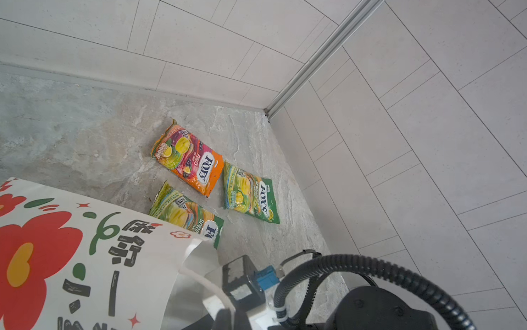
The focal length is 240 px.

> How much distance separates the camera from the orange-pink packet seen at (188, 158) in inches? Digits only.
21.5
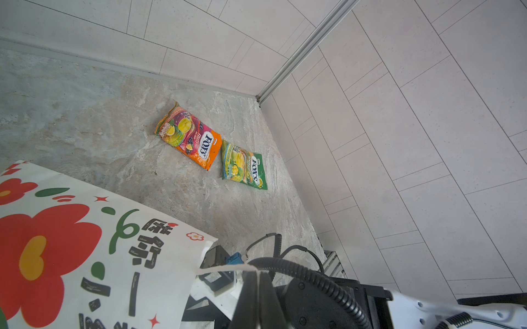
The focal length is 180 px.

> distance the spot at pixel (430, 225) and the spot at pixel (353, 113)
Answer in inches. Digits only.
16.5
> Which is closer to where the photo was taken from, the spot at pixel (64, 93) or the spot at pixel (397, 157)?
spot at pixel (64, 93)
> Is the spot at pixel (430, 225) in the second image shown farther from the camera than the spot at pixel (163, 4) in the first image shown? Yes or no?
Yes
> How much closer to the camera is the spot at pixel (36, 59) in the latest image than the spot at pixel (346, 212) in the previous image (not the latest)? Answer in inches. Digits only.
18.3
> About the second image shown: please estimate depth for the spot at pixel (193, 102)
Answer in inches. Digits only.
23.2
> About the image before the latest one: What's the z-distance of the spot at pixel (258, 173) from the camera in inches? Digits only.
28.3
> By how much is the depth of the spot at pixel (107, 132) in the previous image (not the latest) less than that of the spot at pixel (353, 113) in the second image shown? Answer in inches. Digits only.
8.5
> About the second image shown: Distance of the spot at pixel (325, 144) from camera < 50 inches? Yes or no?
Yes
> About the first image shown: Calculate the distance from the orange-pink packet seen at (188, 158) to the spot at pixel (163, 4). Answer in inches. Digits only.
11.8
